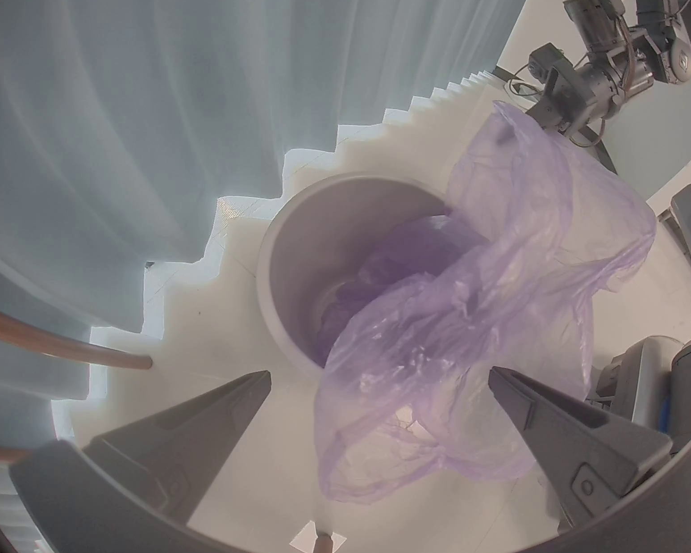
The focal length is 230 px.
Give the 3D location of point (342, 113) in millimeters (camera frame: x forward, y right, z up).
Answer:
(533, -19, 433)

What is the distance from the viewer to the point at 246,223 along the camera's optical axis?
490mm

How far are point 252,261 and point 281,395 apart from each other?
25.7 centimetres

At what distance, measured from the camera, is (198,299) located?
412mm

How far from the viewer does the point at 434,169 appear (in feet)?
2.11

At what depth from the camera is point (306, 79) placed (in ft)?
1.26

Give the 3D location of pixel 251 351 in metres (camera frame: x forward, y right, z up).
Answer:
(0.385, -0.163, -0.130)

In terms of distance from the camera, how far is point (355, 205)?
300 mm

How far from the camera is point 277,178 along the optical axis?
1.432 ft

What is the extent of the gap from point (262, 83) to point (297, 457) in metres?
0.57

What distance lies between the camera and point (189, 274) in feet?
1.42

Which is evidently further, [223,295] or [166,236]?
[223,295]

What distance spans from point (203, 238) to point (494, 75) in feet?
7.32

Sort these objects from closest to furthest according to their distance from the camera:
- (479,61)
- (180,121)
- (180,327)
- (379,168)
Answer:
(180,121), (180,327), (379,168), (479,61)

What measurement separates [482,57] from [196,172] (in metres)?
1.63

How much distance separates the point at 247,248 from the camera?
465 millimetres

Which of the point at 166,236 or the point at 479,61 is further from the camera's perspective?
the point at 479,61

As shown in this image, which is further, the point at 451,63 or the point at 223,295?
the point at 451,63

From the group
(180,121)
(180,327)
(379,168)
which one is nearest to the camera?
(180,121)

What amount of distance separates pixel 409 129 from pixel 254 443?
3.180 feet

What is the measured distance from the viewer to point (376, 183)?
29.9 centimetres

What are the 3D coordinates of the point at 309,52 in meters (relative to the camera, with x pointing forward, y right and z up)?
(0.332, -0.085, 0.432)

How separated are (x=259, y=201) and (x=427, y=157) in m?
0.54
